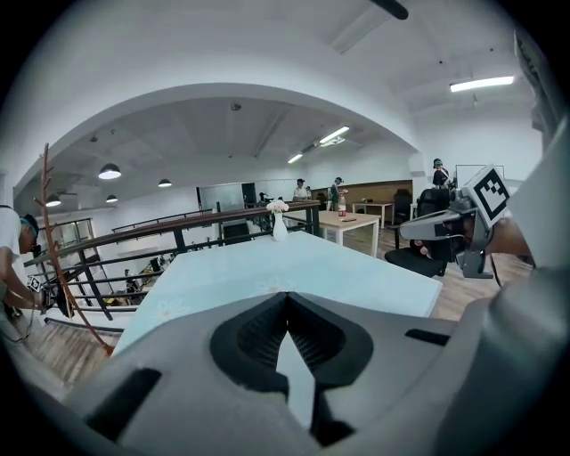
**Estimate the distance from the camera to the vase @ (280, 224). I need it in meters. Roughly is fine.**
0.9 metres

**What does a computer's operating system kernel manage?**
Hardware resources, memory and processes

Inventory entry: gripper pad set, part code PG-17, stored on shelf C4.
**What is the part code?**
The part code is PG-17.

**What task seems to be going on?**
A gripper is being held or moved near a table with a vase of flowers, but the exact task isn't clear.

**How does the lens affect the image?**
The image has strong wide-angle distortion, with dark, rounded corners.

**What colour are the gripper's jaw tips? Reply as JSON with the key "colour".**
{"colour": "black"}

